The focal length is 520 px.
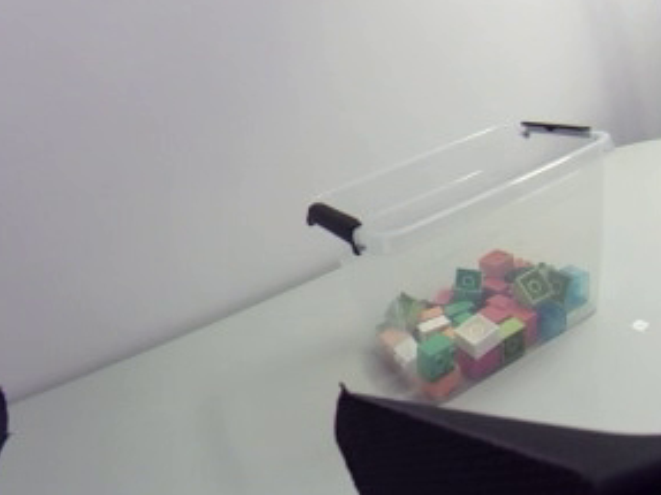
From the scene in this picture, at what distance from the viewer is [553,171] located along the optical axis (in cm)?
41.3

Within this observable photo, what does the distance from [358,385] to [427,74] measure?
553mm

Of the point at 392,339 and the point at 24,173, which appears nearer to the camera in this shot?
the point at 392,339

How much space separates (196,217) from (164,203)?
5.1 cm

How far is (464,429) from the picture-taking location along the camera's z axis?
70mm

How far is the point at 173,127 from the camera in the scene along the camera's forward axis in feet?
2.263

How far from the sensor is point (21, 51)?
57.8 centimetres

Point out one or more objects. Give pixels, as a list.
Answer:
- container (466,185)

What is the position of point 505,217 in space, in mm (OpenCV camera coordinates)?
(147, -25, 418)

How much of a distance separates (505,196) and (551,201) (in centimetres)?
6.8

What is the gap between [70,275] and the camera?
668 millimetres

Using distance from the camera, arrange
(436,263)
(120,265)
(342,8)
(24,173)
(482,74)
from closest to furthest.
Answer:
(436,263), (24,173), (120,265), (342,8), (482,74)

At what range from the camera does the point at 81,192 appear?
653 millimetres

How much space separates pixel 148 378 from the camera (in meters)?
0.646

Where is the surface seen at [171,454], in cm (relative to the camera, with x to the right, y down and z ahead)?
(-15.2, 21.1, 48.0)

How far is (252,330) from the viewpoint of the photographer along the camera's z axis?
704 millimetres

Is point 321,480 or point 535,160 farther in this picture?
point 535,160

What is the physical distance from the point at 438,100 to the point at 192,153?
0.432 metres
